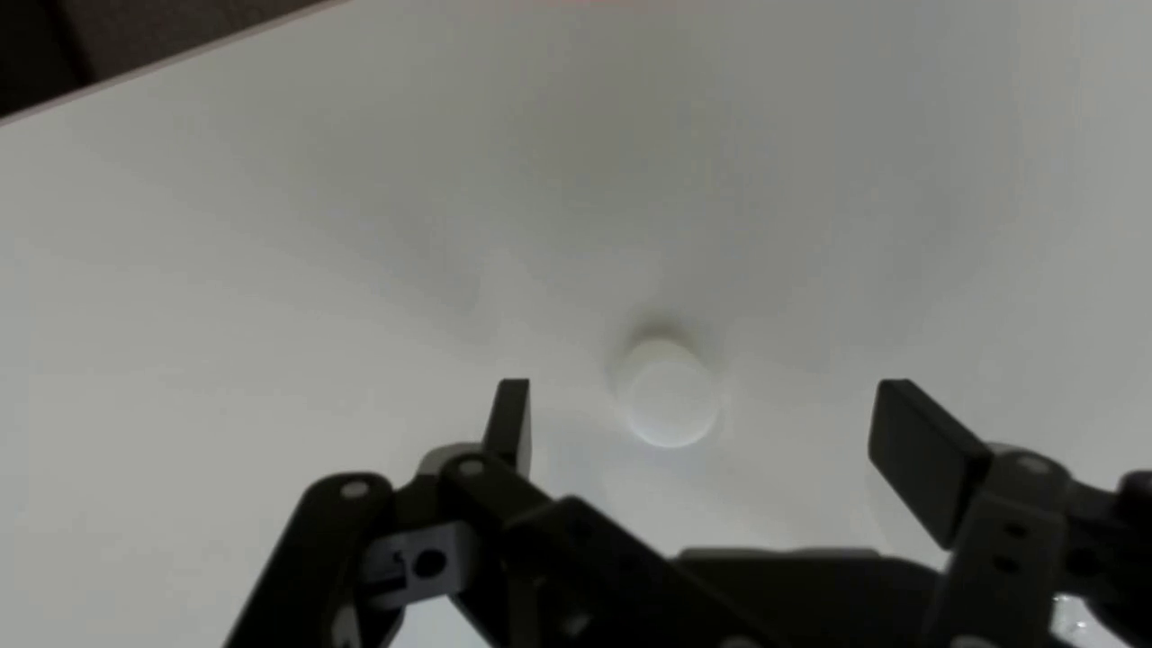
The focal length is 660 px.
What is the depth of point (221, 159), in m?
0.170
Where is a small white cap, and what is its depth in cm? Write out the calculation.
Pixel: (671, 403)
Opposite edges: (656, 338), (676, 447)
Span in pixels = √((676 - 656)² + (447 - 338)²) = 111 px
True span ≈ 3.0 cm
Depth = focal length × true span / span in pixels = 660 × 3.0 / 111 = 17.8 cm
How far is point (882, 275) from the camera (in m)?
0.169
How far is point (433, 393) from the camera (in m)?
0.181
